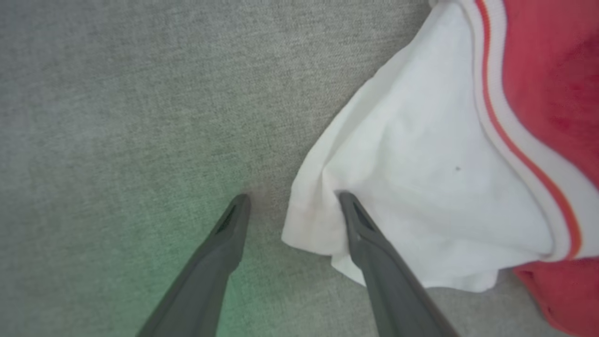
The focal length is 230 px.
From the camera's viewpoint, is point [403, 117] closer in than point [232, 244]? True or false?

false

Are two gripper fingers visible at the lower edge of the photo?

Yes, two are visible.

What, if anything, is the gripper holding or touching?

The gripper's right finger is touching a piece of white fabric.

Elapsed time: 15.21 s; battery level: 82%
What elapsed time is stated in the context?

15.21 s

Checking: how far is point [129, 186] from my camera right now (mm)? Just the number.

107

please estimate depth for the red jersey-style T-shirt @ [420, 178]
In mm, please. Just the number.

111

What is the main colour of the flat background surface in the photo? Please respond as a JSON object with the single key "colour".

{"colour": "grey"}

